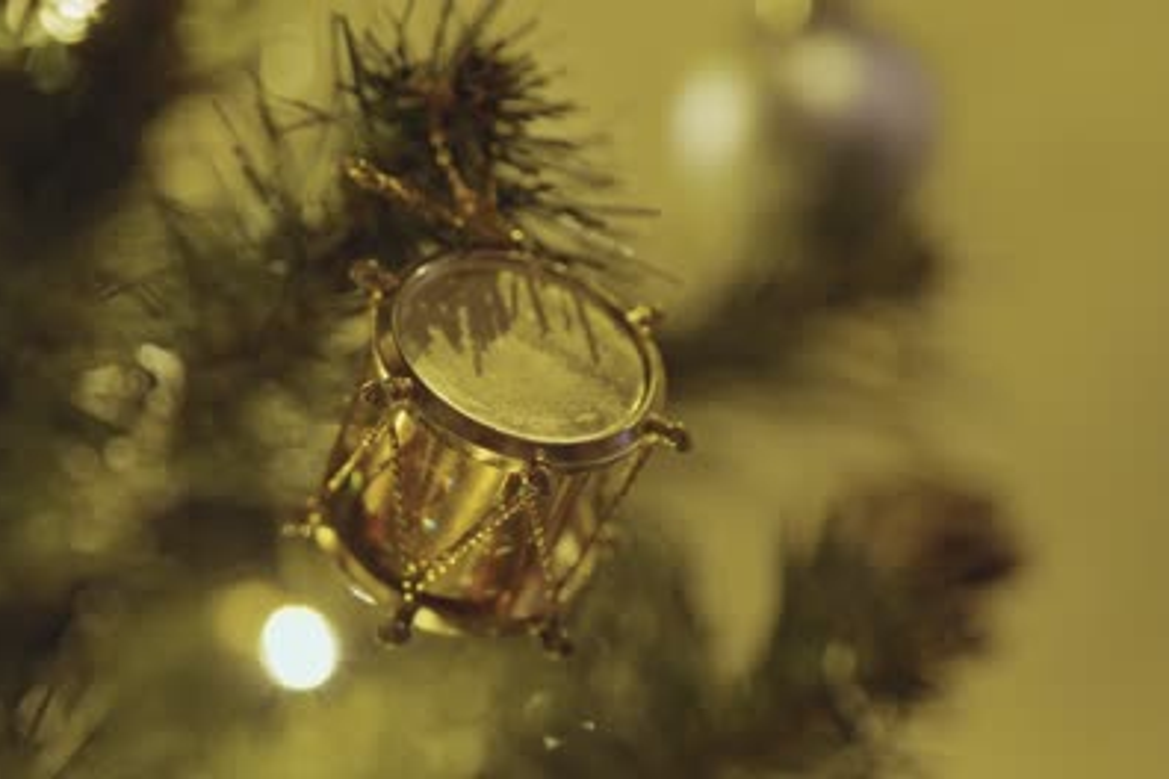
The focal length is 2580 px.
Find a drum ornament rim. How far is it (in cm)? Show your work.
Position in the image: (500, 438)
Endpoints: (373, 326), (656, 414)
Apparent span = sqrt((656 - 373)**2 + (414 - 326)**2) = 296 px
Real span ~ 3.8 cm
Distance from the camera = focal length * real span / apparent span = 2580 * 3.8 / 296 = 33.1 cm
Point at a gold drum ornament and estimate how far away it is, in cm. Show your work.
Position in the image: (488, 444)
Endpoints: (399, 641), (556, 267)
Apparent span = sqrt((556 - 399)**2 + (641 - 267)**2) = 406 px
Real span ~ 5.5 cm
Distance from the camera = focal length * real span / apparent span = 2580 * 5.5 / 406 = 35.0 cm
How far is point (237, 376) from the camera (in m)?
0.41
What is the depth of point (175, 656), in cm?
43.0
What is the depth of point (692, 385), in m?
0.46
